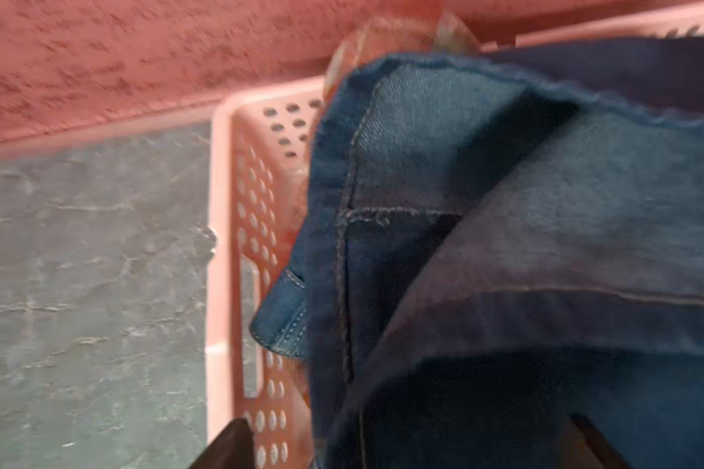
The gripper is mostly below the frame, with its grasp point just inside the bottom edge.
how far forward must the claw go to be level with the pink perforated basket at pixel (262, 120)
Answer in centimeters. Use a full sentence. Answer: Looking down the gripper's axis, the fingertips are behind the pink perforated basket at pixel (262, 120) by 21.3 cm.
how far to strafe and how far to raise or lower to aim at the denim at pixel (655, 236)
Answer in centimeters. Use a full sentence. Answer: In the plane at right angles to the fingers, the tool must move to align with the denim at pixel (655, 236) by 7.1 cm to the right and 2.5 cm up.
how much further forward from the jaw tips to the denim at pixel (655, 236)
Answer in centimeters. Use a full sentence. Answer: In the pointing direction, the distance still to close between the jaws and the denim at pixel (655, 236) is 3.8 cm.
Is the pink perforated basket at pixel (262, 120) on the gripper's right or left side? Use a full sentence. Answer: For alignment with the pink perforated basket at pixel (262, 120), the direction of travel is left.
